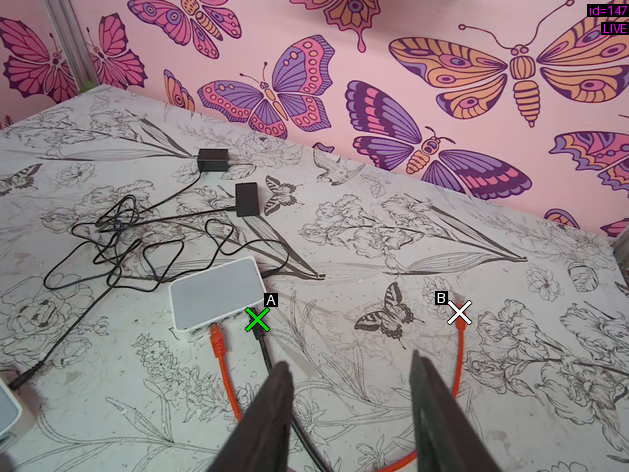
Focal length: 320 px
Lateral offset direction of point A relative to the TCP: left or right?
Left, judging by the image.
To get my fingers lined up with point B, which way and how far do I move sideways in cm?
Roughly 14.8 cm to the right for point B.
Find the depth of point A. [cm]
It's 37.4 cm away.
